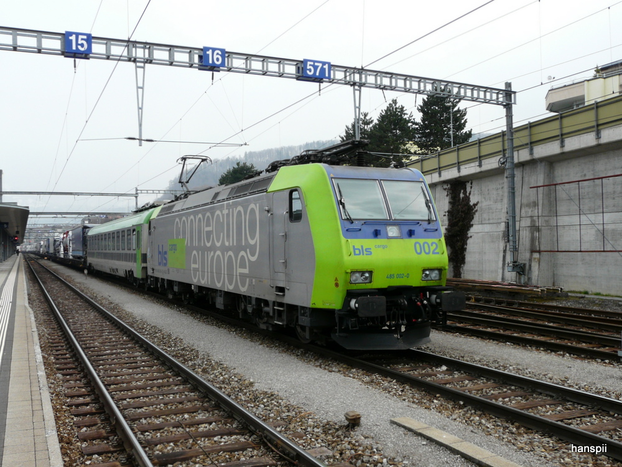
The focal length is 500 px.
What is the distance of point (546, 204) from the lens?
19.5 m

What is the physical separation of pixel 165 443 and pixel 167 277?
12.1 metres

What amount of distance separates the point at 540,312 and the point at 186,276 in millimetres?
9966

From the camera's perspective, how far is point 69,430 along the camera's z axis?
226 inches

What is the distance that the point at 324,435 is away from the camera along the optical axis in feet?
17.3

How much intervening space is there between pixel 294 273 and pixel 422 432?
410cm

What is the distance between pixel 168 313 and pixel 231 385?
8378mm

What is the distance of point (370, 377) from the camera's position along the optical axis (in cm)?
742

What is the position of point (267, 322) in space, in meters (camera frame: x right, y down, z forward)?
(-0.90, 1.84, 10.38)

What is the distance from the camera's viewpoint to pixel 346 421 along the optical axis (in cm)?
557

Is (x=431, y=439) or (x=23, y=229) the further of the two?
(x=23, y=229)

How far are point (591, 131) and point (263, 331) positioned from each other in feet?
44.9

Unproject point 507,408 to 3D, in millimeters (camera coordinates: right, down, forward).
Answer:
(2204, 1960, 5598)

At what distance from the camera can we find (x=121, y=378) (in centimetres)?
799

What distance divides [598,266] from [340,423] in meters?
15.1

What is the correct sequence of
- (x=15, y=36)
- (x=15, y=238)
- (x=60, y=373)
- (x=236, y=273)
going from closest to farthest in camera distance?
(x=60, y=373)
(x=236, y=273)
(x=15, y=36)
(x=15, y=238)

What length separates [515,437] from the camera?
5152 millimetres

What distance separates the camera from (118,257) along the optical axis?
25328 millimetres

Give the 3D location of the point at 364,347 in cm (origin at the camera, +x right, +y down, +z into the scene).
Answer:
(85, 182, 802)

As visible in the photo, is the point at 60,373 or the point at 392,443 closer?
the point at 392,443

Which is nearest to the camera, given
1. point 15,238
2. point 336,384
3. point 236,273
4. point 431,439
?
point 431,439

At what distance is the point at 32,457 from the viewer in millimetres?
4508
